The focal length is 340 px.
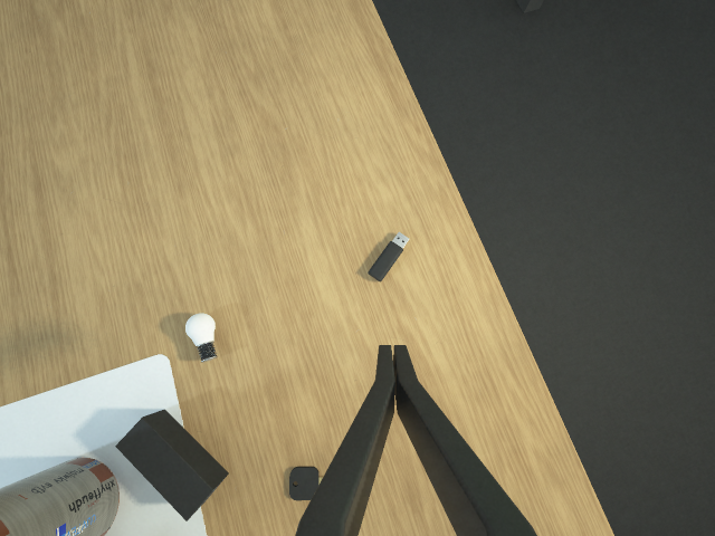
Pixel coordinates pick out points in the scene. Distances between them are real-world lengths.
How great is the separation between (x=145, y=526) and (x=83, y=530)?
0.047 m

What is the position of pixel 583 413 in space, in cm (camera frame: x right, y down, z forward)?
(64.1, 41.3, 95.2)

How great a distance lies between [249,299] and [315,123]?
0.188 meters

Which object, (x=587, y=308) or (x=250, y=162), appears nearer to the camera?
(x=250, y=162)

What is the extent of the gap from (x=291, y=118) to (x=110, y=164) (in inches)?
7.16

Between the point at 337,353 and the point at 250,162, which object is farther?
the point at 250,162

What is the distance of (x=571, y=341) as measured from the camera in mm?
996

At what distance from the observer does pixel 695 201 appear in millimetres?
1101

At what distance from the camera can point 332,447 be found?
276mm

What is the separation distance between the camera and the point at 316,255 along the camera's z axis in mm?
311

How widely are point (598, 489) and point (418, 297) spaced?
1.026 meters

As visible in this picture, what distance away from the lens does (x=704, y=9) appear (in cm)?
127.6

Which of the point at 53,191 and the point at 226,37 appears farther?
the point at 226,37

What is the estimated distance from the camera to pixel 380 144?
13.27 inches

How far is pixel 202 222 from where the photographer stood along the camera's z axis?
0.316 m

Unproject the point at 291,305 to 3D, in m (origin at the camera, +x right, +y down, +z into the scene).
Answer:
(-0.060, 0.034, 0.301)

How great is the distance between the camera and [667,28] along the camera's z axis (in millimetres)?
1253
